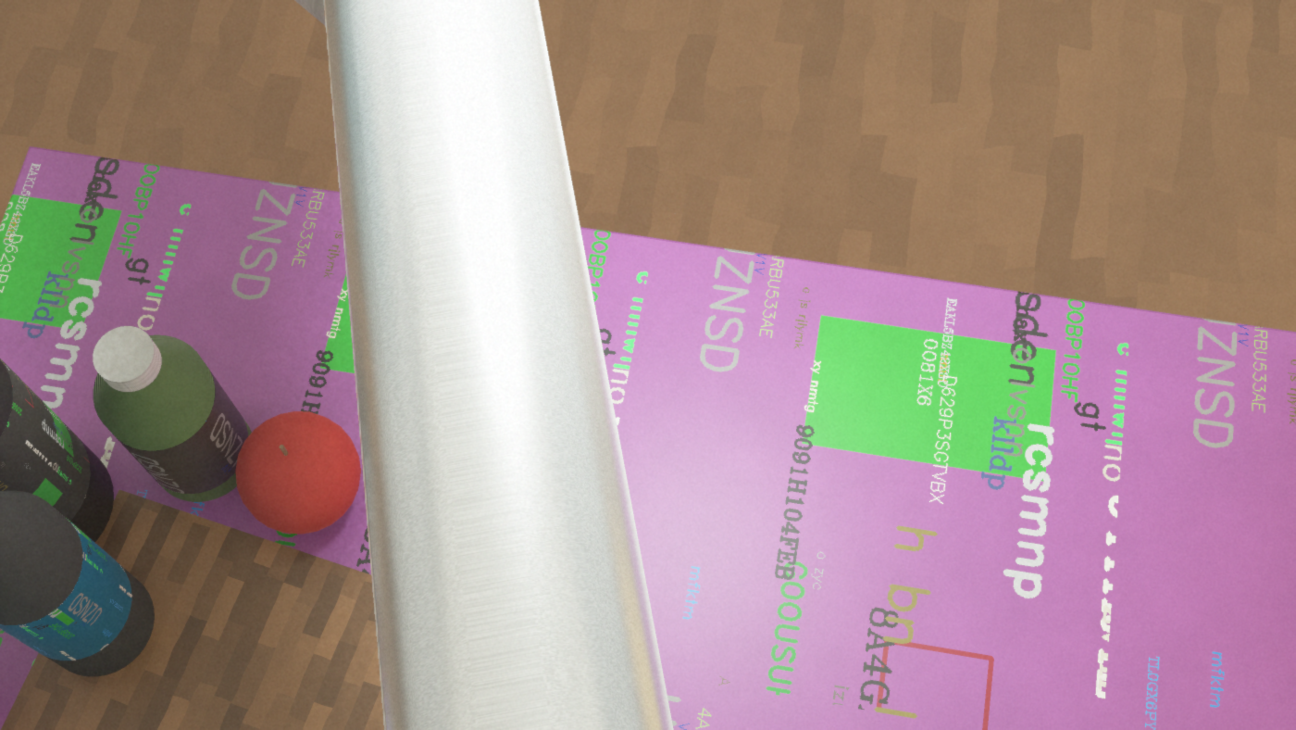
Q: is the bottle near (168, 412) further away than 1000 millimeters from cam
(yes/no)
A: No.
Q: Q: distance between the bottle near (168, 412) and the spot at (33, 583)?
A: 112 millimeters.
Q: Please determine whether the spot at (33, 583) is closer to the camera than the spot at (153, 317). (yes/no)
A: Yes.
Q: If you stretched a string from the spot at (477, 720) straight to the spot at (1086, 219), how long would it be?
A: 1533 millimeters.
